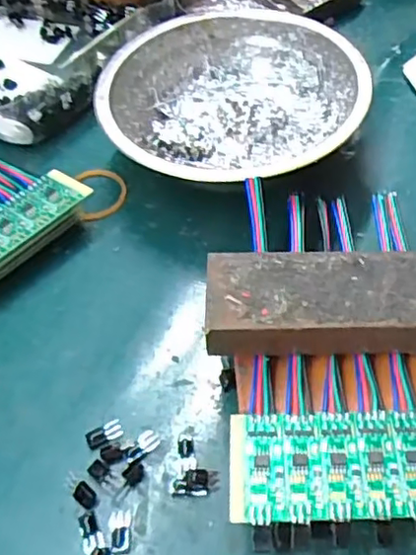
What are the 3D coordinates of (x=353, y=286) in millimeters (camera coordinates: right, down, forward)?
(50, 3, 211)

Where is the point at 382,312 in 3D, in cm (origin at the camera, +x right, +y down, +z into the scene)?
(5.9, 1.2, 20.5)

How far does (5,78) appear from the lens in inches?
14.31

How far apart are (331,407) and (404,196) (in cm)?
12.1

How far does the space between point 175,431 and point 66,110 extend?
191 millimetres

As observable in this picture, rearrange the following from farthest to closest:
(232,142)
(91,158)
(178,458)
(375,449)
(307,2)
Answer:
(307,2)
(91,158)
(232,142)
(178,458)
(375,449)

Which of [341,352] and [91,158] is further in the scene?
[91,158]

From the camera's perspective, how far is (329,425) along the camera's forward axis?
0.681ft

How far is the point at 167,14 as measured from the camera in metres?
0.38

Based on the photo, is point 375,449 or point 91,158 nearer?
point 375,449

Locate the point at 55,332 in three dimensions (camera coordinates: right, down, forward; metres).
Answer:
(-0.060, 0.021, 0.260)

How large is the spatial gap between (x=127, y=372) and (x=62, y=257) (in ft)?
0.22

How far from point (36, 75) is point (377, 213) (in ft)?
0.74

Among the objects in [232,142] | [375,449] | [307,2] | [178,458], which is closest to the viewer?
[375,449]

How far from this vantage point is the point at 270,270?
217mm

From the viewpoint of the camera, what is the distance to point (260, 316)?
0.679 feet

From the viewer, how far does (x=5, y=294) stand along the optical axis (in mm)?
275

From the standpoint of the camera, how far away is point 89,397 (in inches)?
9.54

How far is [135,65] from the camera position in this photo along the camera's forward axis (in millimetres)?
315

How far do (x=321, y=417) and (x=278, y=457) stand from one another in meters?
0.02

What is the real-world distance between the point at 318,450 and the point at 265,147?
0.15 m

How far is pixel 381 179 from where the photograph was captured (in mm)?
290

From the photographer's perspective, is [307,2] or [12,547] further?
[307,2]
